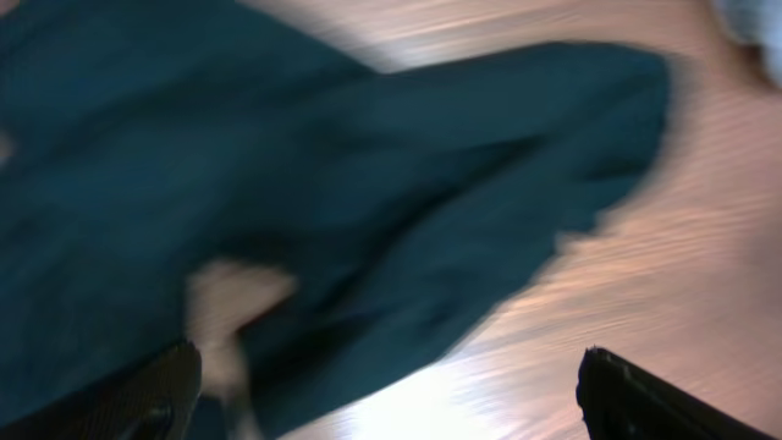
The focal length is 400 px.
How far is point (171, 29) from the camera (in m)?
0.298
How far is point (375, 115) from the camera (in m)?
0.312
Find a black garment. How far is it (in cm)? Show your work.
Location: (215, 141)
Edges: (317, 415), (334, 52)
Span in pixels = √((334 − 317)² + (415 − 52)²) = 363 px
True span ≈ 30.7 cm
Depth = focal length × true span ÷ span in pixels = 400 × 30.7 ÷ 363 = 33.8 cm
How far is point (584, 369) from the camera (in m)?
0.094
